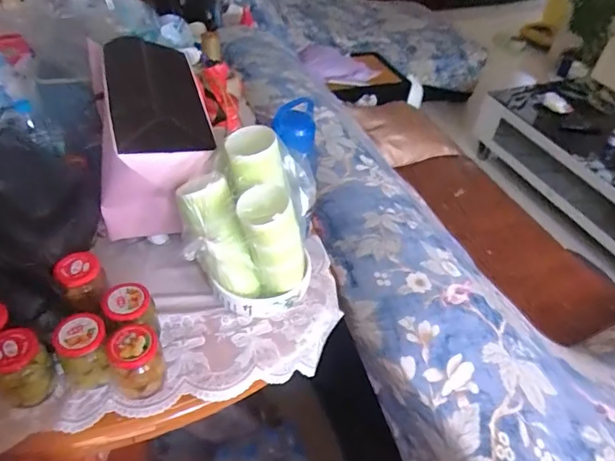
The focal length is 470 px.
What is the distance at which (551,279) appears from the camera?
163.5 centimetres

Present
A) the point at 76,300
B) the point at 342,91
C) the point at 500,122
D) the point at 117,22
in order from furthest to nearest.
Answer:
the point at 500,122 → the point at 342,91 → the point at 117,22 → the point at 76,300

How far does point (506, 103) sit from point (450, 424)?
2.173 meters

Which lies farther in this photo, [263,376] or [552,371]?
[552,371]

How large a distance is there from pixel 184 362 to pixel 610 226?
6.645 feet

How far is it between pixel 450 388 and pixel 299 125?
523mm

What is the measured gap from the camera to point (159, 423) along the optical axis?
0.737 metres

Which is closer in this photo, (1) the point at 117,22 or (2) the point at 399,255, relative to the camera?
(2) the point at 399,255

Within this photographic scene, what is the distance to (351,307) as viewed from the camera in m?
0.952

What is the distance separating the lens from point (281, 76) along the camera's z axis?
4.662 feet

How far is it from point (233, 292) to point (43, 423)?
0.353 metres

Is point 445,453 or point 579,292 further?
point 579,292

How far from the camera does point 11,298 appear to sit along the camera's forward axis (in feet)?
2.461

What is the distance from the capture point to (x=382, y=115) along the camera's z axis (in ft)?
7.012

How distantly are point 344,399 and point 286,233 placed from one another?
72.3 cm

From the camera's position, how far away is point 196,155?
2.607 feet

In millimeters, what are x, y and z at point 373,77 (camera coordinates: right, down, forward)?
(317, -737, 2293)

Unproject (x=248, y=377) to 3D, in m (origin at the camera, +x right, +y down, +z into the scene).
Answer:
(-0.099, 0.246, 0.789)

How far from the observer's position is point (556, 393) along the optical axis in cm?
86.3

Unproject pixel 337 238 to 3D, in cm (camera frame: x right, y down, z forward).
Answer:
(6.4, 1.7, 104.8)

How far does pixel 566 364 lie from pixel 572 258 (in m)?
0.786

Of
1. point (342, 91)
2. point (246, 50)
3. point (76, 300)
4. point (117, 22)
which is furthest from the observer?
point (342, 91)

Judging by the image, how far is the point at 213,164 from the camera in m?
0.790
